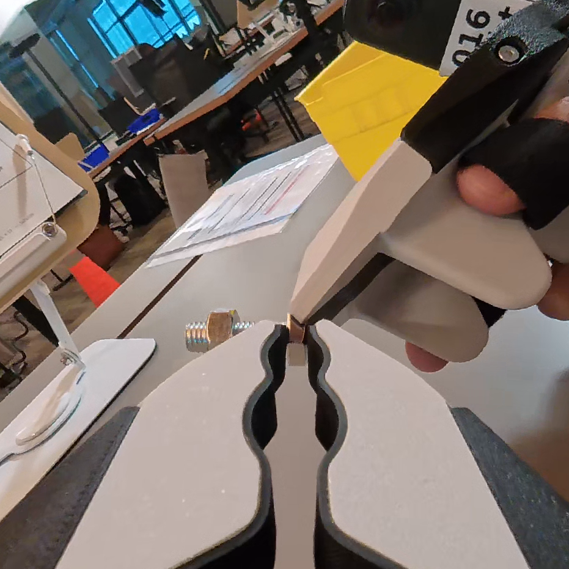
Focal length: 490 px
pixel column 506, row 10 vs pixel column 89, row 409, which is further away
pixel column 89, row 409

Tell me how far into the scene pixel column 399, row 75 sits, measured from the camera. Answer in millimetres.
approximately 421 millimeters

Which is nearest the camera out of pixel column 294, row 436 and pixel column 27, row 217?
pixel column 294, row 436

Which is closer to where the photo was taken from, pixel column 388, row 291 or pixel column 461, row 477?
pixel column 461, row 477

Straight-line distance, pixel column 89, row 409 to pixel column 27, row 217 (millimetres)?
approximately 172 millimeters

